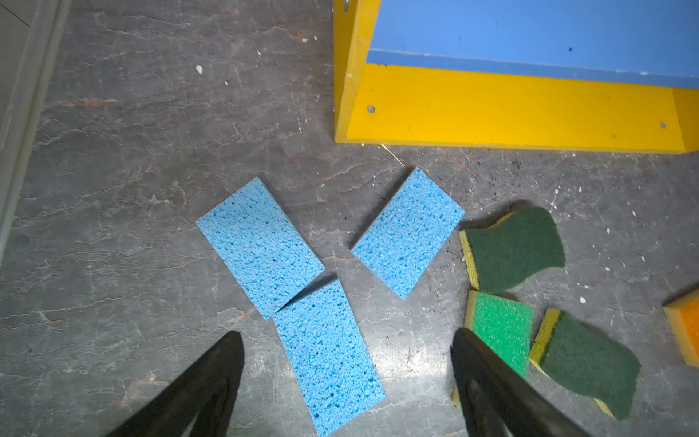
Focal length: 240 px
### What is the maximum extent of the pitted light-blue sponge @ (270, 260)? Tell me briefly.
11.8 cm or so.

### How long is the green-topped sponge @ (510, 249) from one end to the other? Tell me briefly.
around 11.4 cm

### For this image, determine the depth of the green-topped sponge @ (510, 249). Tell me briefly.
Depth: 27.7 cm.

